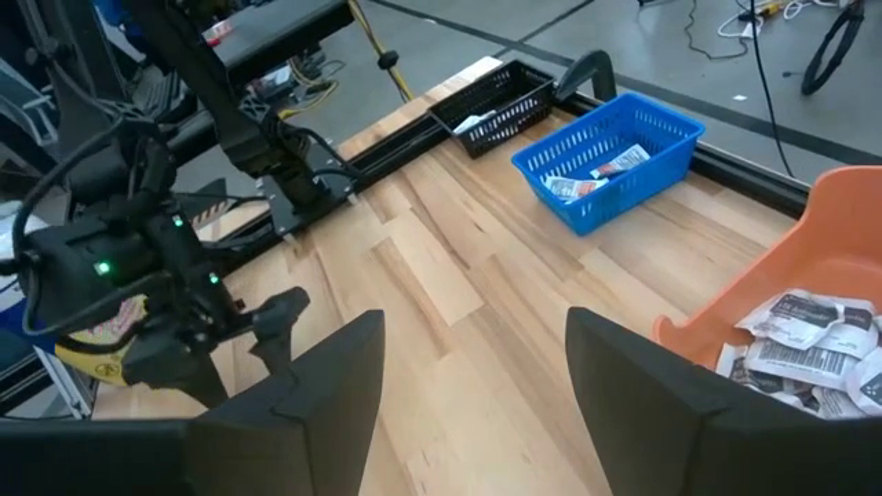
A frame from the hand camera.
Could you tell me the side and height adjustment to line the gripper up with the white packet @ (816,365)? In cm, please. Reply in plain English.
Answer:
Shift 22.5 cm right and 10.7 cm down.
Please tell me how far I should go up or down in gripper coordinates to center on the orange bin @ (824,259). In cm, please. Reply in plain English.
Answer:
You'd move 6.6 cm down.
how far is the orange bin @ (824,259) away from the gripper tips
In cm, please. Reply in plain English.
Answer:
Looks like 35.6 cm.
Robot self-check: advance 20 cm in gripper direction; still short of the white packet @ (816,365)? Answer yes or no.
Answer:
No.
